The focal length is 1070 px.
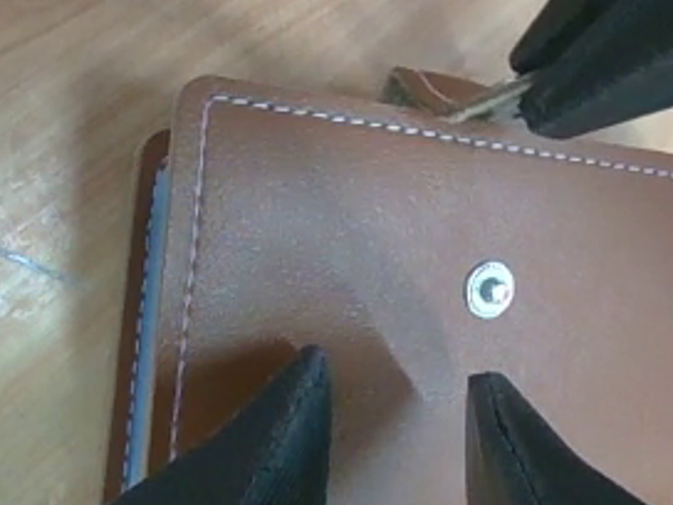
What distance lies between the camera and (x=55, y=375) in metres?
0.16

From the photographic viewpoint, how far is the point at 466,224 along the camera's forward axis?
0.526 ft

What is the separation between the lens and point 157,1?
0.16 m

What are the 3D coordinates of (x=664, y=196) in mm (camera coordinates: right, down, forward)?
(55, -9, 175)

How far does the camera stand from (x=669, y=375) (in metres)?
0.18

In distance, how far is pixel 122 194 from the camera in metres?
0.16

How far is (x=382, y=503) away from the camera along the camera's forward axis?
16.3 centimetres

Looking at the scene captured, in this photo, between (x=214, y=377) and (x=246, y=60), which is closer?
(x=214, y=377)

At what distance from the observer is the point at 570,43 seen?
0.444 ft

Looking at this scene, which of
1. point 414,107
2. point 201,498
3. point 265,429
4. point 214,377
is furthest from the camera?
point 414,107

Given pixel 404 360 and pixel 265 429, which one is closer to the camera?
pixel 265 429

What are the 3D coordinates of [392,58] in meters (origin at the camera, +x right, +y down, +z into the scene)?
(0.010, -0.034, 0.185)

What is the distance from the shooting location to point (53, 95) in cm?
15.6

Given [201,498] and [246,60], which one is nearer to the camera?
[201,498]

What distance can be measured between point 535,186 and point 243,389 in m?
0.06

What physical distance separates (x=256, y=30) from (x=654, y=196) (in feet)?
0.23

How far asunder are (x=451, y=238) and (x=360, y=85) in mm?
37

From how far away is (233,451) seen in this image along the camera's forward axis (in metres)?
0.11

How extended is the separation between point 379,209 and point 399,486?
0.142 feet

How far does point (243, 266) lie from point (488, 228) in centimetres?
3.9

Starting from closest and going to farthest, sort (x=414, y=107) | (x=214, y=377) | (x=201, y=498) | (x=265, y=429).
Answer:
(x=201, y=498)
(x=265, y=429)
(x=214, y=377)
(x=414, y=107)

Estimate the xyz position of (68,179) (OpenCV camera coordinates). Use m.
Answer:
(-0.039, -0.011, 0.158)
